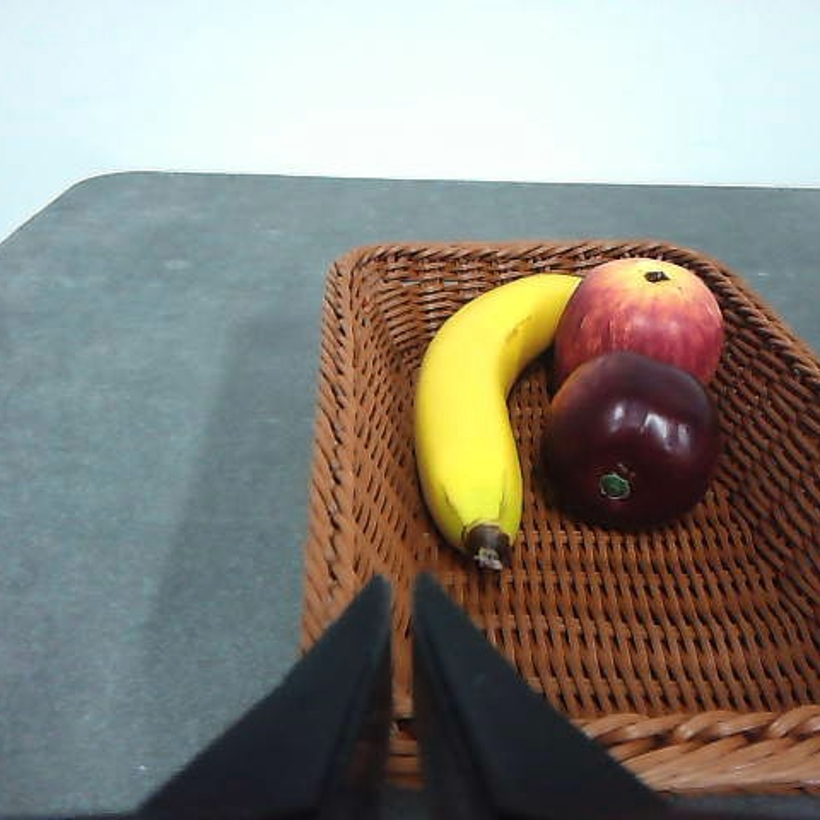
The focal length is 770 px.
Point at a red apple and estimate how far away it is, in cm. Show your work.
Position in the image: (638, 315)
Endpoints: (561, 318), (723, 320)
Span in pixels = sqrt((723 - 561)^2 + (320 - 318)^2) = 162 px
True span: about 6.7 cm
Depth = focal length * true span / span in pixels = 770 * 6.7 / 162 = 31.8 cm
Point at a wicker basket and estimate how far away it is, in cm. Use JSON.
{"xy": [357, 429], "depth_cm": 26.2}
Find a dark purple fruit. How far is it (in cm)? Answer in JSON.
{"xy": [631, 436], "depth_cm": 26.9}
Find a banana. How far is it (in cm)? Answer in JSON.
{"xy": [467, 412], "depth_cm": 29.0}
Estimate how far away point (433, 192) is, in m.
0.677
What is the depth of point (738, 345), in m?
0.338
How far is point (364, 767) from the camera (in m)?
0.092
